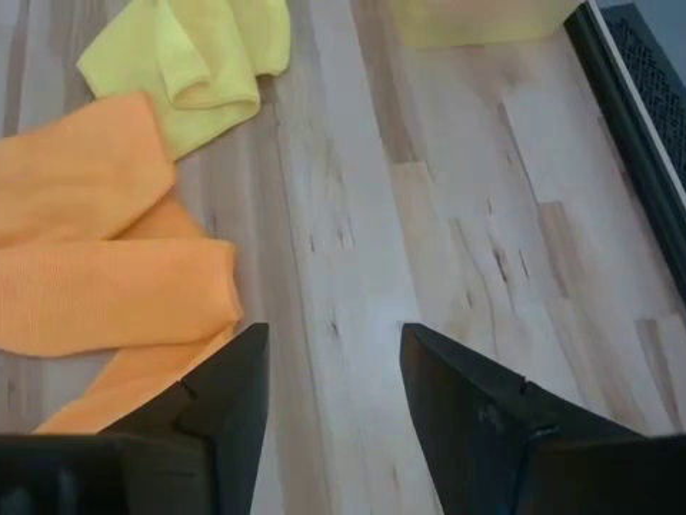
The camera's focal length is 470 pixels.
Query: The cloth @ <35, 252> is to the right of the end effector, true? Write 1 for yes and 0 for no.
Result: 0
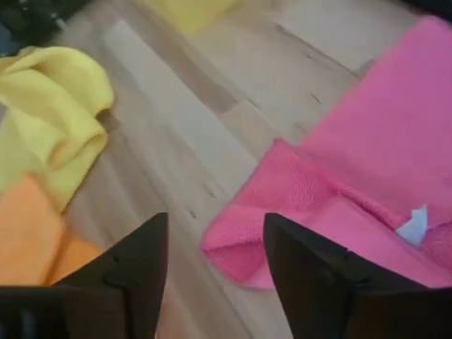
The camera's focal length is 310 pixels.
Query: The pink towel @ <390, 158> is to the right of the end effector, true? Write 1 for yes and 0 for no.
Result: 1
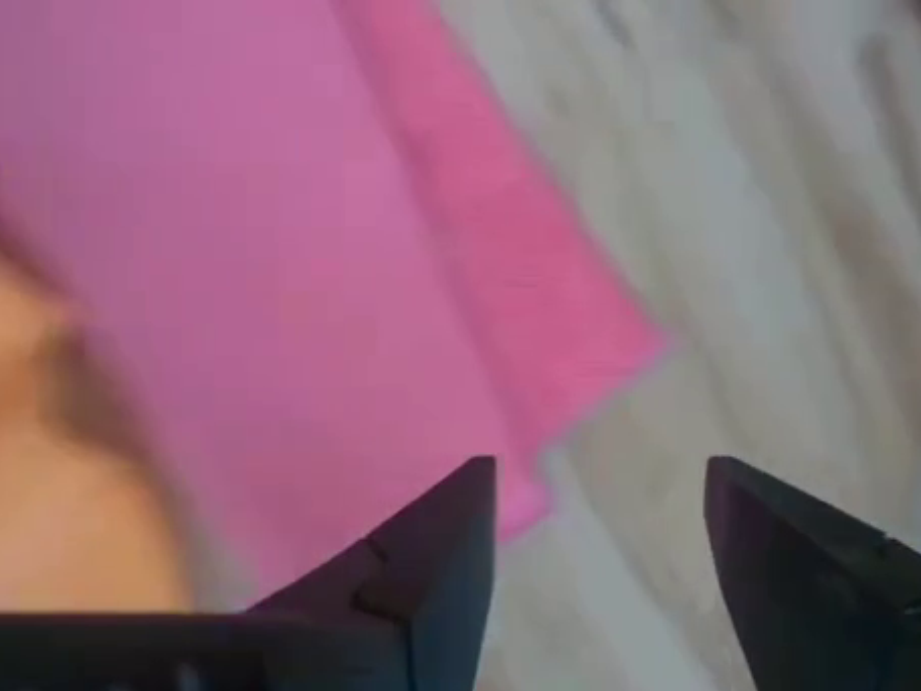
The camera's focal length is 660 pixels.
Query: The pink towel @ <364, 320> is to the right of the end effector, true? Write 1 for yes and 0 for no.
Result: 0
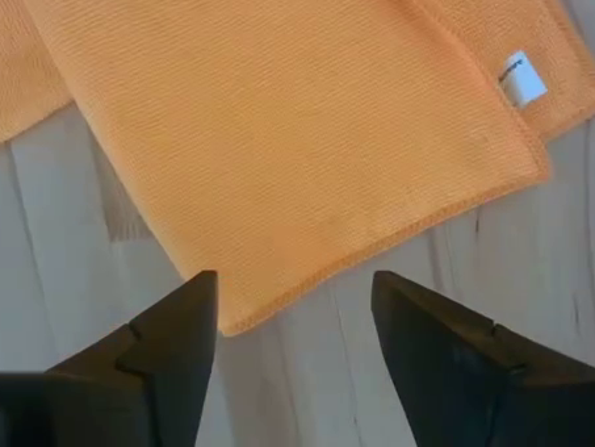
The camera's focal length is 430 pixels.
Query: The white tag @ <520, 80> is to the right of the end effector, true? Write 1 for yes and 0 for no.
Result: 1
